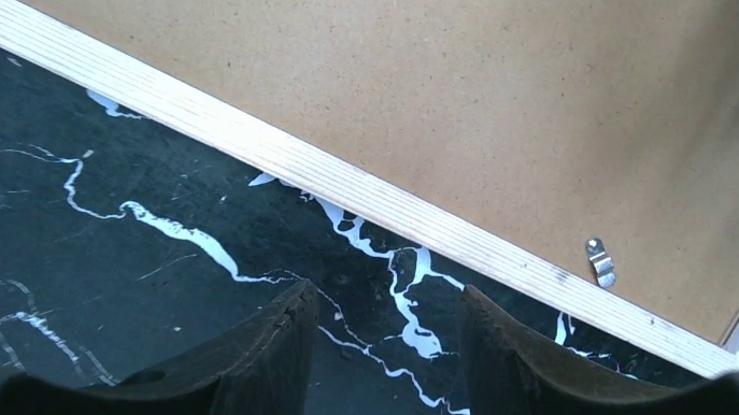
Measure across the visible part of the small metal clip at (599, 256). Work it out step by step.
Physical size ≈ 2.2 cm
Endpoints: (593, 239), (610, 286)
Apparent size = √((610 - 593)² + (286 - 239)²) = 50 px
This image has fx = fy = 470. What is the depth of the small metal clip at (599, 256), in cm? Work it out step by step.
Depth = focal length × physical size / apparent size = 470 × 2.2 / 50 = 20.7 cm
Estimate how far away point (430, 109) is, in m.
0.17
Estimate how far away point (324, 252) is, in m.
0.19
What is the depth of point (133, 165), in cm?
16.9
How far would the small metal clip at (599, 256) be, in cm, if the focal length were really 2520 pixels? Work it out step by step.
Depth = focal length × physical size / apparent size = 2520 × 2.2 / 50 = 110.9 cm
